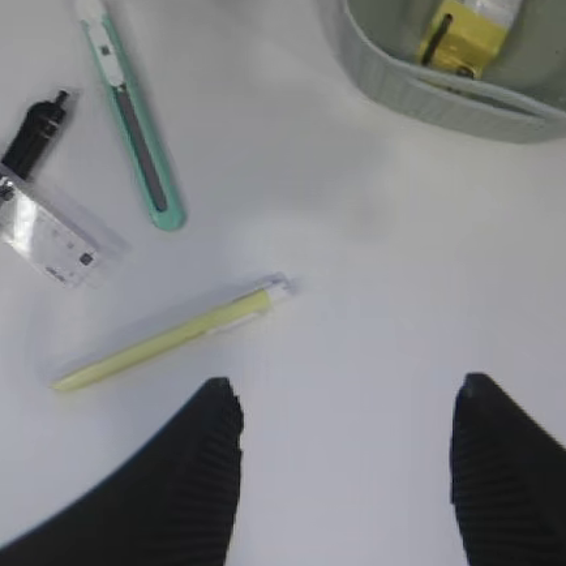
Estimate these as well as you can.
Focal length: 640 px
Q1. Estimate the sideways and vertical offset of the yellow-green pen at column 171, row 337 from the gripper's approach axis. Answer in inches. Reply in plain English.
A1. Shift 3.3 in to the left and 3.9 in down.

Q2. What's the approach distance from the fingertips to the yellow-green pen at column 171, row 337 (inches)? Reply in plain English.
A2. Approximately 7.3 in.

